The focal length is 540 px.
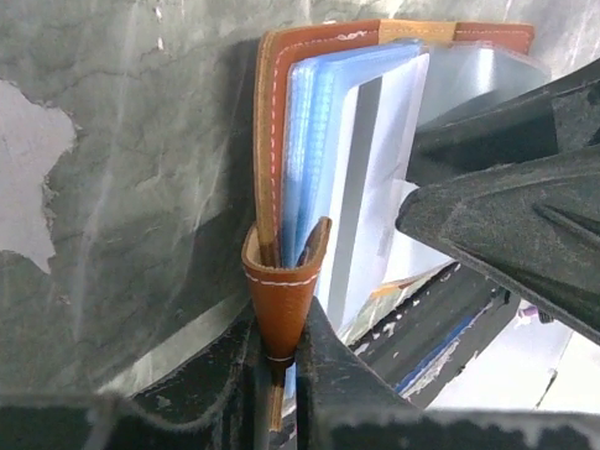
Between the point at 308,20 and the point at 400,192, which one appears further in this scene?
the point at 400,192

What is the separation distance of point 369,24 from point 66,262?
9.0cm

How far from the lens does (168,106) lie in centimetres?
11.5

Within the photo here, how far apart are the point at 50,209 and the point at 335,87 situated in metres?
0.064

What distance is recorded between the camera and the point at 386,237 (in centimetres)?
17.3

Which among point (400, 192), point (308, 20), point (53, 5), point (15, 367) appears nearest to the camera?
point (53, 5)

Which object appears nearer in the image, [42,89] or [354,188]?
[42,89]

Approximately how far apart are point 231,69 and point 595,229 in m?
0.102

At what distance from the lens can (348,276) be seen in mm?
163

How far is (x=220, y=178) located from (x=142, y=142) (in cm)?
2.5

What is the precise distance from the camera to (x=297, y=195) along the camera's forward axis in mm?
124

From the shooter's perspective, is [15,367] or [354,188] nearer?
[15,367]

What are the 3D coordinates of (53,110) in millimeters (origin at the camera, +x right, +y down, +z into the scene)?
(-44, -21, 97)

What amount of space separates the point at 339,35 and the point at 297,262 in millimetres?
54

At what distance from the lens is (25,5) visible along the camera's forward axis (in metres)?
0.087

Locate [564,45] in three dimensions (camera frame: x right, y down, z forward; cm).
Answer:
(13.6, -9.2, 27.2)

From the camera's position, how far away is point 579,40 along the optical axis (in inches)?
11.27

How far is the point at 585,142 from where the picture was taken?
17.6 cm

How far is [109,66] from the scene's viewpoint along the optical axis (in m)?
0.102

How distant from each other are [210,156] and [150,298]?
39 mm

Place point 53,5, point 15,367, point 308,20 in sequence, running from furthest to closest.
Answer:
1. point 308,20
2. point 15,367
3. point 53,5

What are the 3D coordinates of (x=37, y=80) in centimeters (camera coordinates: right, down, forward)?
(-4.5, -2.5, 9.3)

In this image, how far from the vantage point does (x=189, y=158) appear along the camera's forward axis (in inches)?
4.91
